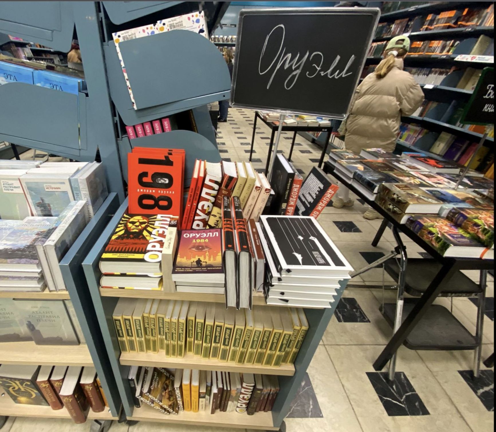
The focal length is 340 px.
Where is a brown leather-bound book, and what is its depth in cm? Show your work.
Position in the image: (74, 395)
Edge pixels: (69, 366), (79, 422)
Size in the image = sqrt((79 - 69)**2 + (422 - 366)**2) = 57 px
Real size ~ 17.9 cm
Distance = focal length * real size / size in the image = 340 * 17.9 / 57 = 106.8 cm
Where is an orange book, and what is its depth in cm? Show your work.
Position in the image: (155, 181)
Edge pixels: (155, 149), (156, 213)
Size in the image = sqrt((156 - 155)**2 + (213 - 149)**2) = 64 px
Real size ~ 18.7 cm
Distance = focal length * real size / size in the image = 340 * 18.7 / 64 = 99.3 cm
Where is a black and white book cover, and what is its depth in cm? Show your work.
Position in the image: (302, 246)
Edge pixels: (261, 221), (348, 272)
Size in the image = sqrt((348 - 261)**2 + (272 - 221)**2) = 101 px
Real size ~ 26.0 cm
Distance = focal length * real size / size in the image = 340 * 26.0 / 101 = 87.5 cm
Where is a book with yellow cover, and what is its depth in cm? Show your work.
Position in the image: (217, 330)
Edge pixels: (214, 358), (220, 303)
Size in the image = sqrt((220 - 214)**2 + (358 - 303)**2) = 55 px
Real size ~ 15.8 cm
Distance = focal length * real size / size in the image = 340 * 15.8 / 55 = 97.7 cm
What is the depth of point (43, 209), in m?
0.972
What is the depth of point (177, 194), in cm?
101.1
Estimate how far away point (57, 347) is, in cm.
101.8
